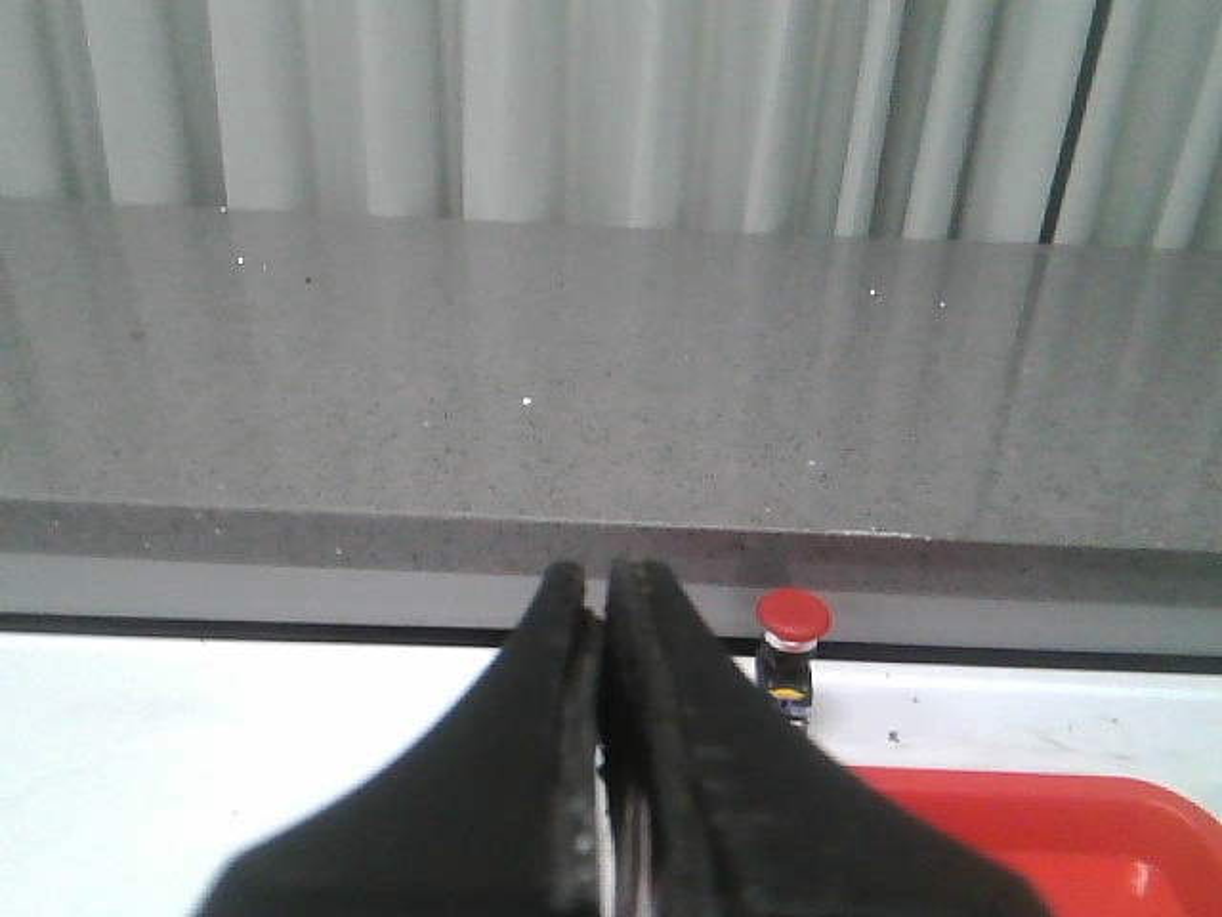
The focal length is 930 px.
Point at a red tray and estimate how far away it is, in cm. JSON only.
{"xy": [1104, 845], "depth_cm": 44.7}
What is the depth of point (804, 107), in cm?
104.7
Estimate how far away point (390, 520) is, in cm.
53.1
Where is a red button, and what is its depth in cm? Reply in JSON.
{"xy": [795, 616], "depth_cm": 49.1}
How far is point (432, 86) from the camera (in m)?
1.058
